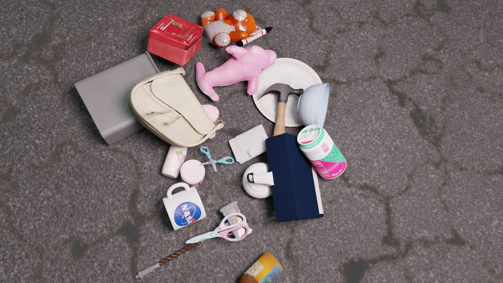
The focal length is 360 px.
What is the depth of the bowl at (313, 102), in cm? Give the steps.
Opposite edges: (320, 83), (321, 127)
Physical size ≈ 13.1 cm
Size in the image = sqrt((321 - 320)^2 + (127 - 83)^2) = 44 px
Depth = focal length * physical size / size in the image = 360 * 13.1 / 44 = 107.2 cm
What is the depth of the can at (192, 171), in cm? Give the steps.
Opposite edges: (192, 159), (192, 186)
Physical size ≈ 7.5 cm
Size in the image = 186 - 159 = 27 px
Depth = focal length * physical size / size in the image = 360 * 7.5 / 27 = 100.0 cm
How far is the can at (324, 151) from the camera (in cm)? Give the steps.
Opposite edges: (303, 127), (339, 175)
Physical size ≈ 17.3 cm
Size in the image = sqrt((339 - 303)^2 + (175 - 127)^2) = 60 px
Depth = focal length * physical size / size in the image = 360 * 17.3 / 60 = 103.8 cm
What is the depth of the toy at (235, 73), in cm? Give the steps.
Opposite edges: (195, 74), (276, 60)
Physical size ≈ 25.0 cm
Size in the image = sqrt((276 - 195)^2 + (74 - 60)^2) = 82 px
Depth = focal length * physical size / size in the image = 360 * 25.0 / 82 = 109.8 cm
